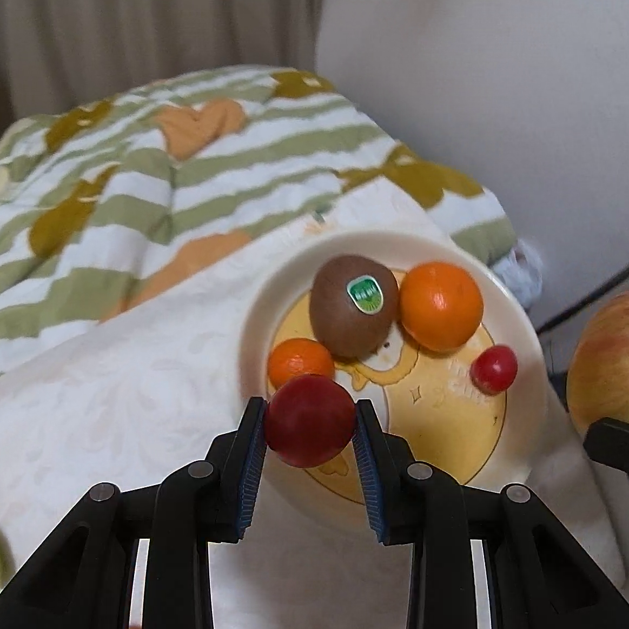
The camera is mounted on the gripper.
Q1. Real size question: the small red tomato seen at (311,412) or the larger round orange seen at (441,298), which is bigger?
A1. The larger round orange

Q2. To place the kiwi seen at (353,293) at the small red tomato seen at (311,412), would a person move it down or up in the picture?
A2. Down

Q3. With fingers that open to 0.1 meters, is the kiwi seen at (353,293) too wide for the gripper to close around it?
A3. No

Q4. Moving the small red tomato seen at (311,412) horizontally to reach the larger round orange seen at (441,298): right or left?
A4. Right

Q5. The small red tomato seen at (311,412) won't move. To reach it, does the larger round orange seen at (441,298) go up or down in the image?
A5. Down

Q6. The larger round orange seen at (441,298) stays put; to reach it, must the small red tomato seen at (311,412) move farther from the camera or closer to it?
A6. Farther

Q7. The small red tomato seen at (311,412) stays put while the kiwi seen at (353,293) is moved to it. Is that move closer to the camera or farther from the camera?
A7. Closer

